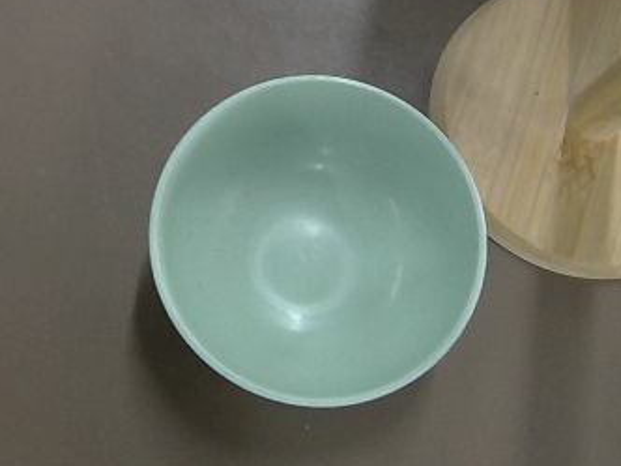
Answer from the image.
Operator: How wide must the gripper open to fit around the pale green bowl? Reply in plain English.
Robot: Around 133mm, I'd say.
